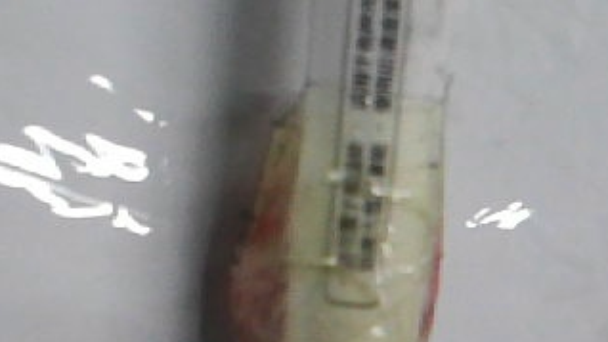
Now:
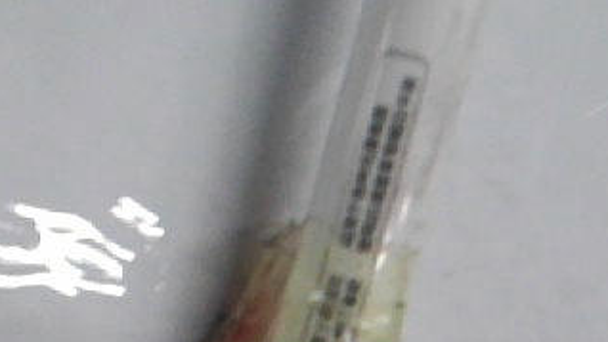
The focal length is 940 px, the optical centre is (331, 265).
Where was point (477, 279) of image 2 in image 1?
[531, 157]
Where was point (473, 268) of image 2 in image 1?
[527, 144]
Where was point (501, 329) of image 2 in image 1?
[556, 214]
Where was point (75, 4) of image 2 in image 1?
out of view
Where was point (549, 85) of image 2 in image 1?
out of view
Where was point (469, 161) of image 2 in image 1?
[528, 21]
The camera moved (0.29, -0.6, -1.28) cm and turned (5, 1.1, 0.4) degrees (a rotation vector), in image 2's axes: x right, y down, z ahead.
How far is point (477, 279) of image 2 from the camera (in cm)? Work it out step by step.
Same point in image 1: (531, 157)
Lens distortion: small
With the camera's turn undone = (531, 157) rotated by (-5, -1.1, -0.4) degrees = (511, 238)
Disparity in y = 238 - 279 = -41 px
Pixels from centre = 238 - 265 = -27 px
Depth = (focal length × move down - pixels from centre × move ahead) / disparity = (940 × (-0.6) - (-27) × (-1.28)) / (-41) = (-564 - 34.56) / (-41) = -598.56 / (-41) = 14.6 cm
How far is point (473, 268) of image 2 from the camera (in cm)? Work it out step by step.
Same point in image 1: (527, 144)
Lens distortion: small
With the camera's turn undone = (527, 144) rotated by (-5, -1.1, -0.4) degrees = (506, 226)
Disparity in y = 226 - 268 = -42 px
Pixels from centre = 226 - 265 = -39 px
Depth = (focal length × move down - pixels from centre × move ahead) / disparity = (940 × (-0.6) - (-39) × (-1.28)) / (-42) = (-564 - 49.92) / (-42) = -613.92 / (-42) = 14.6 cm
